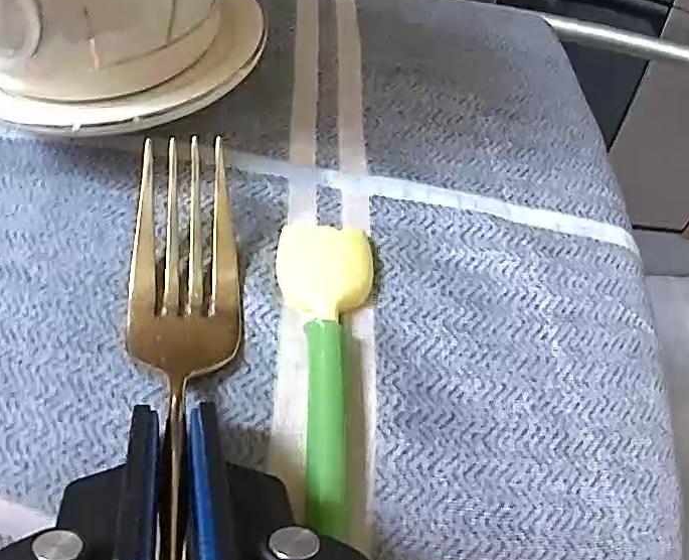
Point to the gold fork, then give the depth in inches.
(184, 341), 5 inches

Compare the depth of the surface at (364, 21) and the surface at (250, 308); which is closer to the camera?
the surface at (250, 308)

What's the distance to the surface at (462, 260) from the camera position (inches)? Roughly is fine.
7 inches

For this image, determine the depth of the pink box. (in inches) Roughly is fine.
no pink box visible

